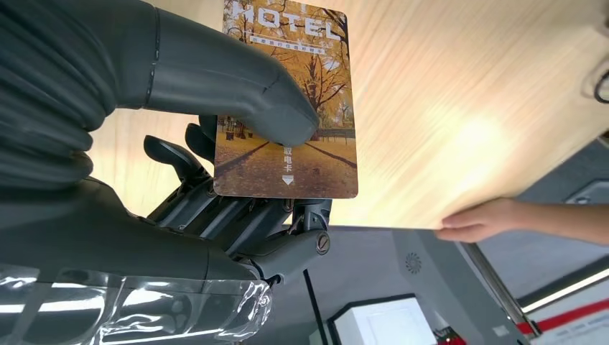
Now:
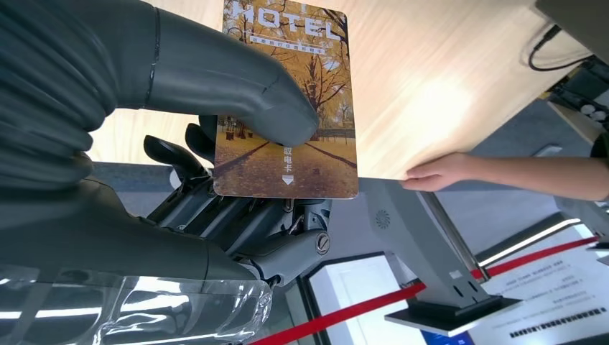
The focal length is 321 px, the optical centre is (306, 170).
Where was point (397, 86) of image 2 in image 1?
[431, 125]
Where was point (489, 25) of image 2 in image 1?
[546, 50]
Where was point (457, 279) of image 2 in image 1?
[503, 336]
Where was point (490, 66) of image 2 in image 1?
[545, 99]
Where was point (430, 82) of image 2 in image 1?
[471, 119]
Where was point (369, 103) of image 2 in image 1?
[397, 145]
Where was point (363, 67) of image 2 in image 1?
[388, 103]
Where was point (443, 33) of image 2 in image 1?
[488, 61]
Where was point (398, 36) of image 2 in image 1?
[432, 66]
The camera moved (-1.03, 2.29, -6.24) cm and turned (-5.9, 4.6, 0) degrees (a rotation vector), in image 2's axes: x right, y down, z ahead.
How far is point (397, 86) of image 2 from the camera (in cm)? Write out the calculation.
In image 1: (431, 125)
Lens distortion: small
Corrected for the turn = (431, 125) rotated by (5.9, -4.6, 0) degrees = (404, 92)
Disparity in x = 404 - 397 = 7 px, too small to triangulate
Depth ≈ 39.3 cm
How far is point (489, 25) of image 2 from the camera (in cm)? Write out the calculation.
In image 1: (546, 50)
Lens distortion: small
Corrected for the turn = (546, 50) rotated by (5.9, -4.6, 0) degrees = (517, 19)
Disparity in x = 517 - 489 = 28 px
Pixels from centre = 517 - 306 = 211 px
Depth = (focal length × move right - pixels from centre × move ahead) / disparity = (321 × (-1.03) - 211 × (-6.24)) / 28 = (-330.63 - (-1316.64)) / 28 = 986.01 / 28 = 35.2 cm
